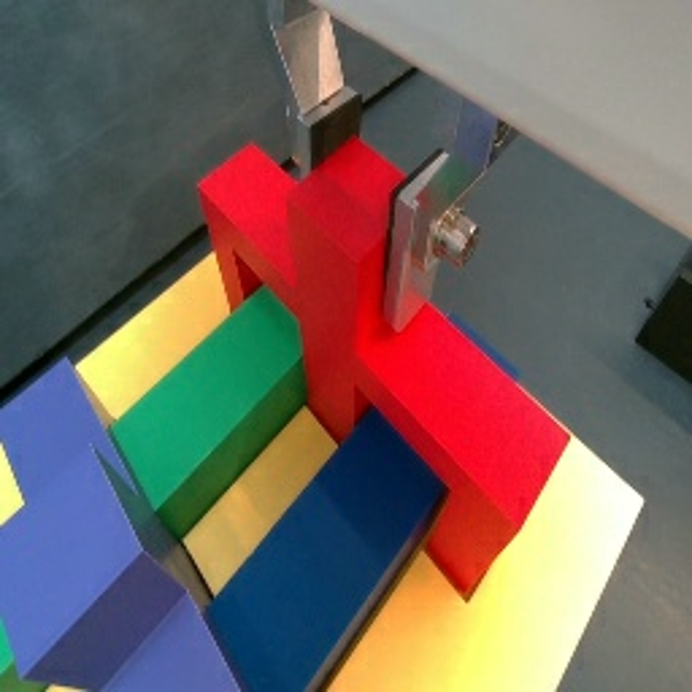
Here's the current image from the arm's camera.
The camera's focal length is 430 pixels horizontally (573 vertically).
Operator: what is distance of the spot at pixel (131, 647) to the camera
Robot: 12.1 cm
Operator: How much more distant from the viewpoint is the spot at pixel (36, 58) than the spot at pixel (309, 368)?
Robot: 8.9 cm
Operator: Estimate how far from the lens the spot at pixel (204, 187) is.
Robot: 17.7 cm
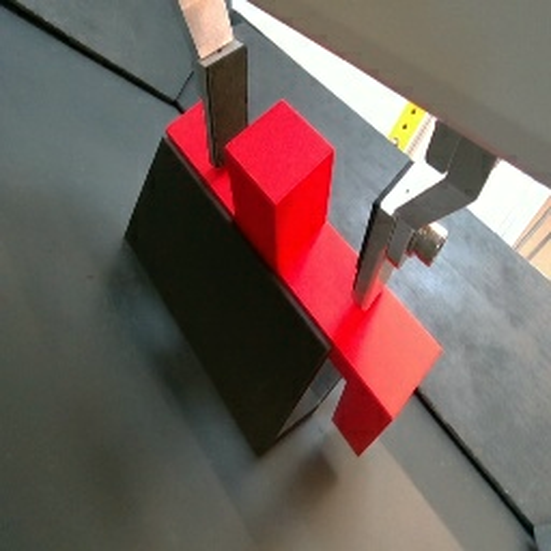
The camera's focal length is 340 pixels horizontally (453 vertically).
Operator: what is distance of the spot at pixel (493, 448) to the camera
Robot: 30.0 cm
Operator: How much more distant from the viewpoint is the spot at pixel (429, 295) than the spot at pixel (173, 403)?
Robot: 23.1 cm
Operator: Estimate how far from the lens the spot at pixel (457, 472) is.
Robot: 26.6 cm
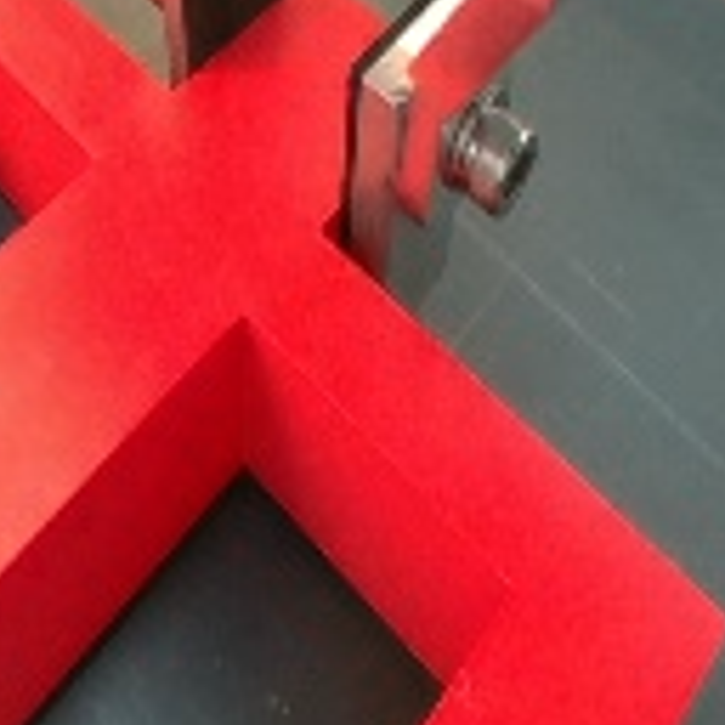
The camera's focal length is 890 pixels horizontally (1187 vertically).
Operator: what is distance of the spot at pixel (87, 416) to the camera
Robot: 12.0 cm
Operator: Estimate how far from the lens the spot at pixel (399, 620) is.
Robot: 13.6 cm
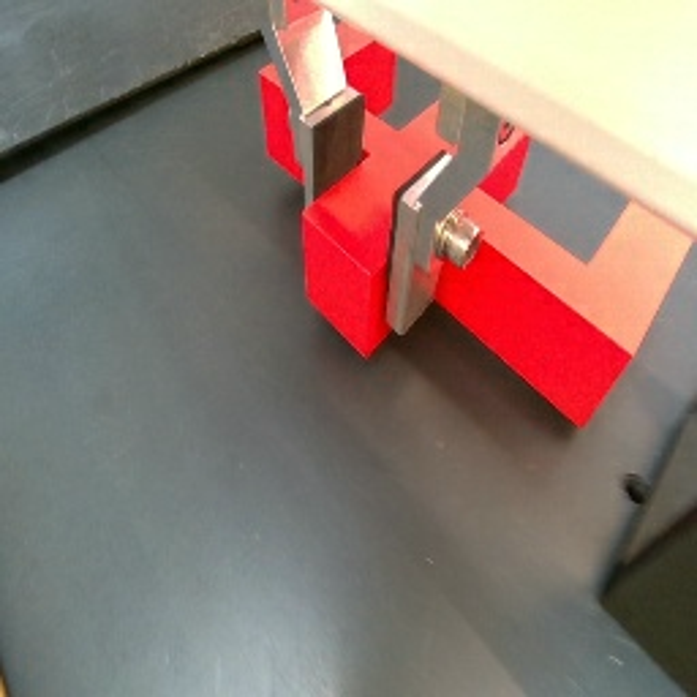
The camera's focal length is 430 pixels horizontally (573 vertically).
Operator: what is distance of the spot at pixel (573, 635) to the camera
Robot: 11.0 cm
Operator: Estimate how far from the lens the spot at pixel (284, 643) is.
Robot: 11.0 cm
